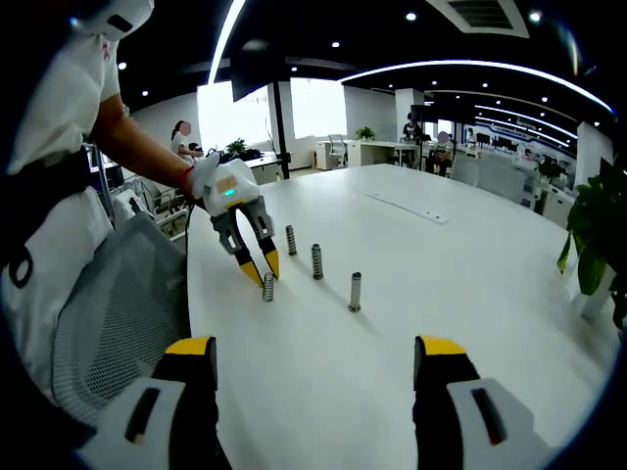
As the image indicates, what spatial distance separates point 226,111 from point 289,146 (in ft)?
6.013

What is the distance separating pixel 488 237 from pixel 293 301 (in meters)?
0.482

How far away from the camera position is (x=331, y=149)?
14.512ft

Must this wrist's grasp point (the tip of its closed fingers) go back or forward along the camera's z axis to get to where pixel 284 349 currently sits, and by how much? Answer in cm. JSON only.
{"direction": "forward", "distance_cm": 9.0}

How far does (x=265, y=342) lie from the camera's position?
0.225 metres

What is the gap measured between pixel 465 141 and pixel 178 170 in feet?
27.780

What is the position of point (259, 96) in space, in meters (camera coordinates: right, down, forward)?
(-1.330, -3.376, 3.739)

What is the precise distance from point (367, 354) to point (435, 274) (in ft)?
0.618

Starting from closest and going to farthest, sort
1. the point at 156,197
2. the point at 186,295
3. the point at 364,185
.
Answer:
the point at 186,295 < the point at 364,185 < the point at 156,197

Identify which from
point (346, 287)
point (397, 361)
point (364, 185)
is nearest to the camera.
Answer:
point (397, 361)

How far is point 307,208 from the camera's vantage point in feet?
1.980

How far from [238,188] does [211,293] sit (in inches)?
7.28

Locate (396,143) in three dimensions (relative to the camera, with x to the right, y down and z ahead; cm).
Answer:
(167.8, -211.3, 378.4)

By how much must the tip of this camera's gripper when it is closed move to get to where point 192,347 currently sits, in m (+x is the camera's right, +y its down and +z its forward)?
(-0.071, -0.006, -0.039)

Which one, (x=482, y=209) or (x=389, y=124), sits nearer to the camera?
(x=482, y=209)

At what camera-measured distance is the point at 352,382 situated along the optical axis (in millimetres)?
174

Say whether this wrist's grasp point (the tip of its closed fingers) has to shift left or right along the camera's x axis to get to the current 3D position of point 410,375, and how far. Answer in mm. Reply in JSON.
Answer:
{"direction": "right", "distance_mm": 95}

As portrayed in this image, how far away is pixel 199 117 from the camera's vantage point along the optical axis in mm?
3369

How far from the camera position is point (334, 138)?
451.8cm

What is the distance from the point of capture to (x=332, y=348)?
8.42 inches

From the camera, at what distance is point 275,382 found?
0.178m

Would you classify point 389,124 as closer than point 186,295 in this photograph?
No

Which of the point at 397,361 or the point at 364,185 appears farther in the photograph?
the point at 364,185

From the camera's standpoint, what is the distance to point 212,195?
0.726ft

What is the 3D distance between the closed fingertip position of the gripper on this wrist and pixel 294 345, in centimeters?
11.5

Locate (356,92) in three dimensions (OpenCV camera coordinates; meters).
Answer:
(1.145, -4.415, 4.799)

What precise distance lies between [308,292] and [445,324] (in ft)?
0.659
